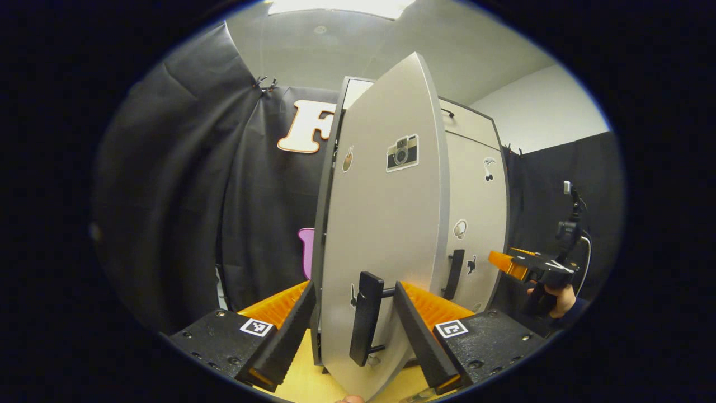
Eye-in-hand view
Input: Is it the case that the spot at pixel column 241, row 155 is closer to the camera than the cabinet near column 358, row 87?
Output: no
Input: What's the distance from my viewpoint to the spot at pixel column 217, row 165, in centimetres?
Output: around 44.3 cm
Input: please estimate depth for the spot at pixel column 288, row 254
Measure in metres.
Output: around 0.613 m
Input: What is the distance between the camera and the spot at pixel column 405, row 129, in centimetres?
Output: around 17.0 cm
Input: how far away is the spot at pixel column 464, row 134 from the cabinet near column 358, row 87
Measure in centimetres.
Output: around 32.2 cm
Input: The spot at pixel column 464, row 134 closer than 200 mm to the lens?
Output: no
